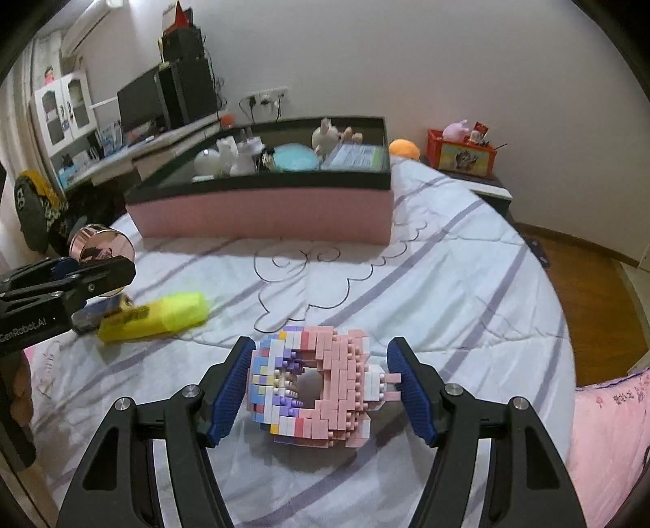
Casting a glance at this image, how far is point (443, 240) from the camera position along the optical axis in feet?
0.589

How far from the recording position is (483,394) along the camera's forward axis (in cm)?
9.6

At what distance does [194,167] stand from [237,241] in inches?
6.98

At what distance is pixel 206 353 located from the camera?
134mm

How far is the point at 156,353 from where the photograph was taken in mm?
134

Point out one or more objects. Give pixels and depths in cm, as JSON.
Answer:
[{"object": "red crate", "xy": [463, 156], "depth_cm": 90.4}, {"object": "yellow packet", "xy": [154, 317], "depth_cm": 14.0}]

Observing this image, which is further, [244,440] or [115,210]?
[115,210]

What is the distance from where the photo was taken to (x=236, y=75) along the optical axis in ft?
3.192

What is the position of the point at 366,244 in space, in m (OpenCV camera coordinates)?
(0.035, -0.026, 0.186)

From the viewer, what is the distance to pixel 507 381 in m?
0.097

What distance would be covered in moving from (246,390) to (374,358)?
0.065 meters

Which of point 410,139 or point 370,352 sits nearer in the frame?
point 370,352

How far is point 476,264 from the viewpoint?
0.518 ft

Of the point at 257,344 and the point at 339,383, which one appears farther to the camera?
the point at 257,344

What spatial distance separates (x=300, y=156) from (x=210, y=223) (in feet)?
0.380

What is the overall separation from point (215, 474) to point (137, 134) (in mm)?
2051

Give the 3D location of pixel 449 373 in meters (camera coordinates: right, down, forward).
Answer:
(0.066, 0.048, 0.109)

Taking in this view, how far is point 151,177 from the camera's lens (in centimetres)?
24.0
